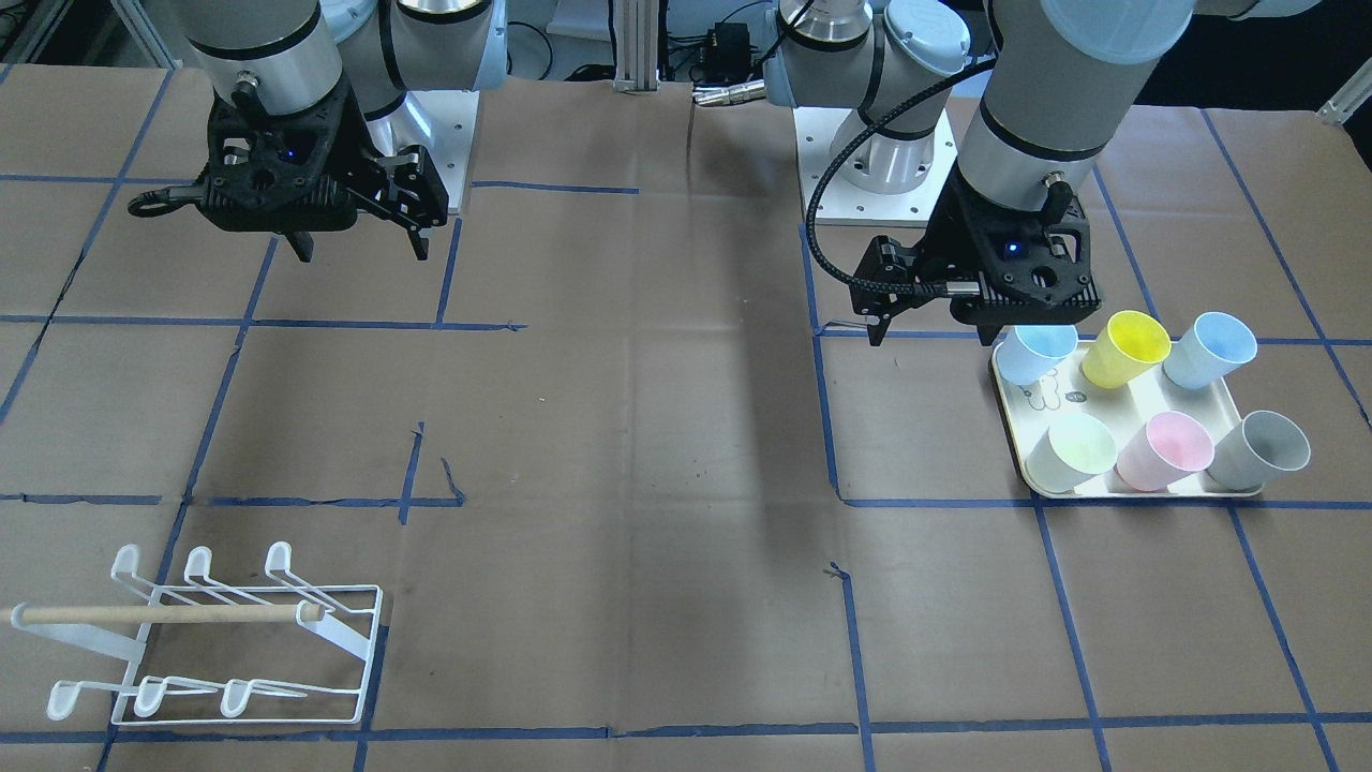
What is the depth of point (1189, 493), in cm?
88.4
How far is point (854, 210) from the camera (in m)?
1.08
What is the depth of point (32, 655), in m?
0.74
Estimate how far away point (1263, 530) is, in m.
0.87
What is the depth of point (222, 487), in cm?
83.9
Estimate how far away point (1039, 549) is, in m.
0.84
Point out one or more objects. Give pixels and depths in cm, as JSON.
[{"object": "aluminium frame post", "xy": [636, 20], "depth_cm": 109.0}]
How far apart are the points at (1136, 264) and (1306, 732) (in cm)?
61.5
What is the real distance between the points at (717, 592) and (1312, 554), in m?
0.69
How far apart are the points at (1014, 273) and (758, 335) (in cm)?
55.2
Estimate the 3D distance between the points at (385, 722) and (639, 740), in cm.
24.7
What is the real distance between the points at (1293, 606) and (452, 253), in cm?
110.1
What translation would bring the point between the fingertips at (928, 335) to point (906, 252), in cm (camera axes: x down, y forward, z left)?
-5.1, -8.8, 4.4
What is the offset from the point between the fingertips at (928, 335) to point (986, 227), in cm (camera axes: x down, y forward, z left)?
-5.2, -16.5, 1.8
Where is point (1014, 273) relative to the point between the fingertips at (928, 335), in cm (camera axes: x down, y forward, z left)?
-2.2, -18.1, 0.8
